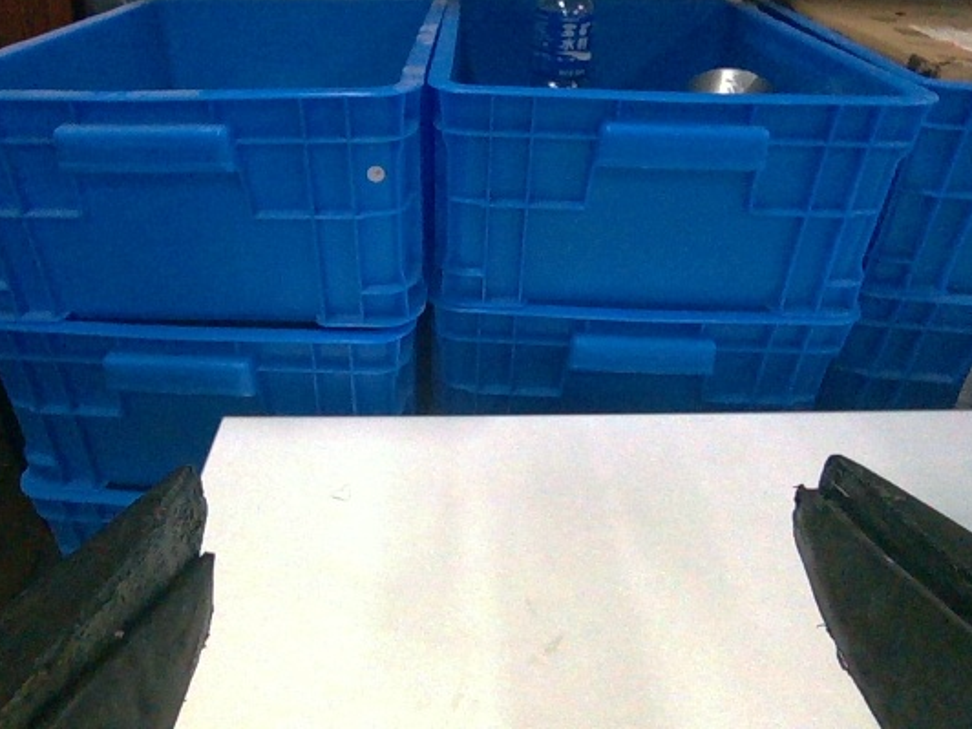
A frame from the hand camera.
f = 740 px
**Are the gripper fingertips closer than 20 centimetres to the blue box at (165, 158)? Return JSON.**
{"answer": false}

